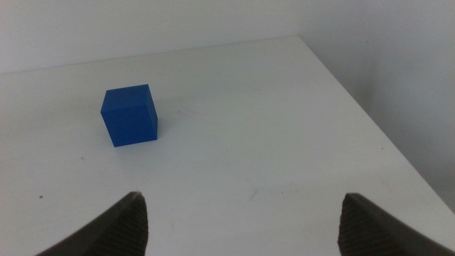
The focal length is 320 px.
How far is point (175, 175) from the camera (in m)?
0.337
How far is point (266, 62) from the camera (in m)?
0.545
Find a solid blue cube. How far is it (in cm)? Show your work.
Pixel: (129, 112)
Edge pixels: (124, 88), (134, 143)
Size in pixels = √((134 − 124)² + (143 − 88)²) = 56 px
Actual size ≈ 6.8 cm
Depth = focal length × actual size / size in pixels = 320 × 6.8 / 56 = 38.9 cm
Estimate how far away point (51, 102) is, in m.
0.500
